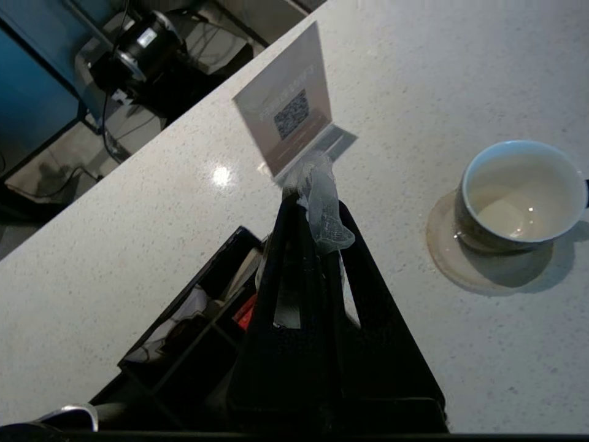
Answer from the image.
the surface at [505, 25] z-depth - 49.6 centimetres.
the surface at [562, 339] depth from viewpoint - 37.9 centimetres.
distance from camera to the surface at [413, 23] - 52.3 centimetres.
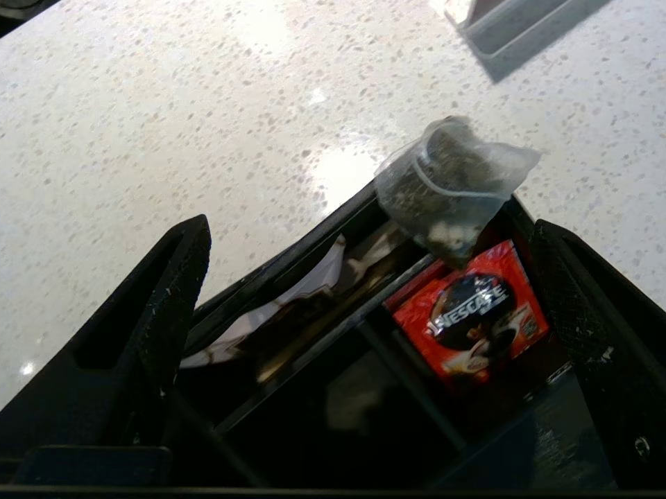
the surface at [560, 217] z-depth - 26.9 centimetres.
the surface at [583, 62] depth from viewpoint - 27.1 centimetres.
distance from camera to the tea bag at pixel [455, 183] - 16.0 centimetres.
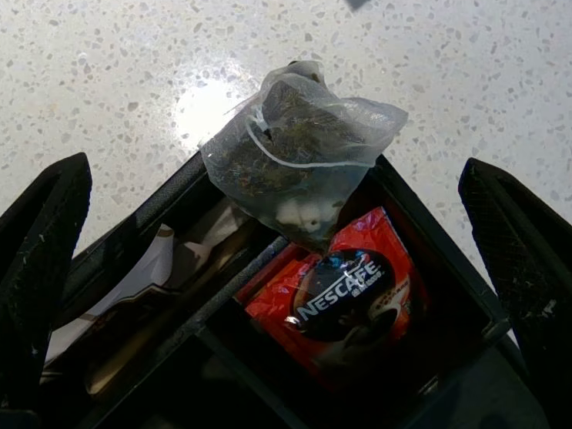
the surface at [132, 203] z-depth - 24.9 centimetres.
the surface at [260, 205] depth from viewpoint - 14.8 centimetres.
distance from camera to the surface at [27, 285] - 8.0 centimetres.
